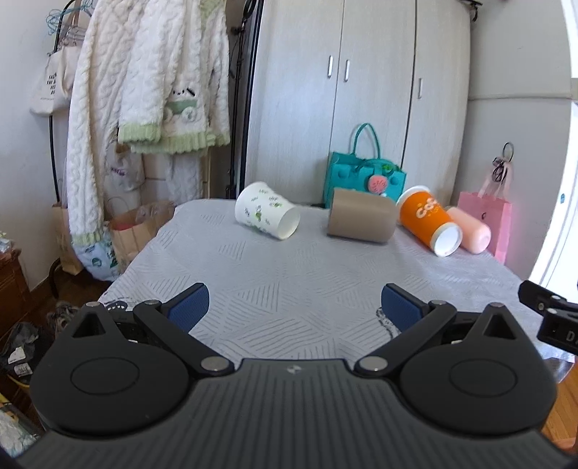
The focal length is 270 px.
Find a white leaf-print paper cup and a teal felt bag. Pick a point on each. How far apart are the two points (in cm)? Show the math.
White leaf-print paper cup: pixel (262, 209), depth: about 38.2 cm
Teal felt bag: pixel (348, 171), depth: about 92.1 cm
Difference across the image: about 28.8 cm
Depth difference = 92.1 - 38.2 = 53.9 cm
Total distance = sqrt(difference across the image^2 + depth difference^2) = sqrt(28.8^2 + 53.9^2) = 61.1 cm
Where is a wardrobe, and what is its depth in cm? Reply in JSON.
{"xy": [336, 65], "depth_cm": 95.1}
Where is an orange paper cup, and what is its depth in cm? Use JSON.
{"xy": [422, 215], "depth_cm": 42.9}
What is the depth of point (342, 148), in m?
1.086
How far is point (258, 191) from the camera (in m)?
0.397
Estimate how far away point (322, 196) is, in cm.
115.4
